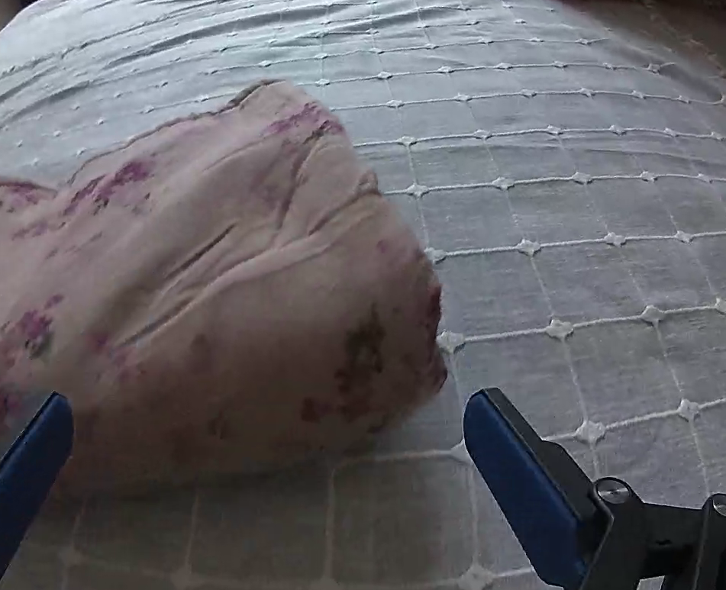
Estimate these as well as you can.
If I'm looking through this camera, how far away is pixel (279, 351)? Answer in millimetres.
193 millimetres.
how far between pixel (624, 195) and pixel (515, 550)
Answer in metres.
0.283 metres.
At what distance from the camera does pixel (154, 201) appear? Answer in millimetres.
257 millimetres.
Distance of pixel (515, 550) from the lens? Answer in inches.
8.1 inches.
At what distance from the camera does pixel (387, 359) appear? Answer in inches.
8.0 inches.
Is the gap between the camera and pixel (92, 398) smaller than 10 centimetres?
No.
